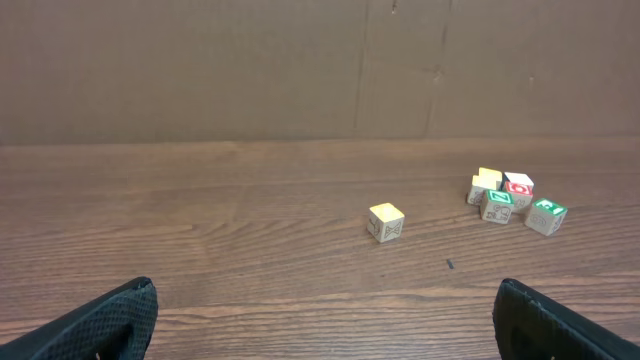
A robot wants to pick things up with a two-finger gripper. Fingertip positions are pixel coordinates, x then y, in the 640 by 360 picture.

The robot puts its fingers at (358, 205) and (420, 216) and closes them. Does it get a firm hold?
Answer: No

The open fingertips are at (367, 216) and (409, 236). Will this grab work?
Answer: Yes

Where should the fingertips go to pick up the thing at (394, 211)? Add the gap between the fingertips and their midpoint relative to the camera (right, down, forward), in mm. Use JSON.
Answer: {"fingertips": [[358, 234], [408, 222]], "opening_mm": 67, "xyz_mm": [72, 55, 378]}

